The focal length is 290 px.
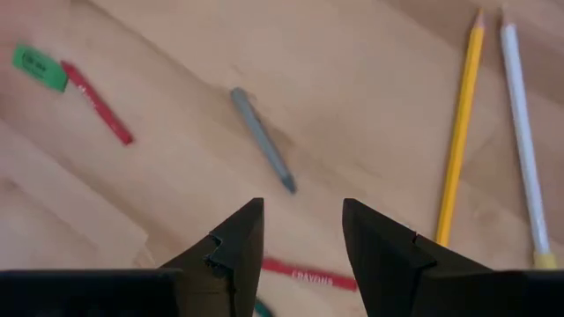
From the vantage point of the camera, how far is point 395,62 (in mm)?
191

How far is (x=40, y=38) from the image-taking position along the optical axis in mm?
242

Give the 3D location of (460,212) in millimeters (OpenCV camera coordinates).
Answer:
(125, 36, 196)

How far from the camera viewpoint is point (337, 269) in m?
0.22

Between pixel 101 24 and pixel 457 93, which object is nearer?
pixel 457 93

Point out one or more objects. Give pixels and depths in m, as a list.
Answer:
- yellow pencil [459, 132]: 0.186 m
- grey crayon [263, 139]: 0.213 m
- green eraser [40, 68]: 0.245 m

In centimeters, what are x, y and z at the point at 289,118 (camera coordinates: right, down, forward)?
(0.7, -3.0, 21.0)

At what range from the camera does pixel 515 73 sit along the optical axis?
174 mm

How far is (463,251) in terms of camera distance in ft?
0.65

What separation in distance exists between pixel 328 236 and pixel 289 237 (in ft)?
0.10

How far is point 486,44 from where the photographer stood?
179mm

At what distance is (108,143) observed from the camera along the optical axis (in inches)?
9.58

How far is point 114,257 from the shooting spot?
259 millimetres

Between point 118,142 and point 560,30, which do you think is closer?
point 560,30

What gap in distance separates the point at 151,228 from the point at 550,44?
314 millimetres

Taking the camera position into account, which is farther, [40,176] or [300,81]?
[40,176]

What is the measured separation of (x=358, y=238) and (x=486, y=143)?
0.15m

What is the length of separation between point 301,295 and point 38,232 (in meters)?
0.26
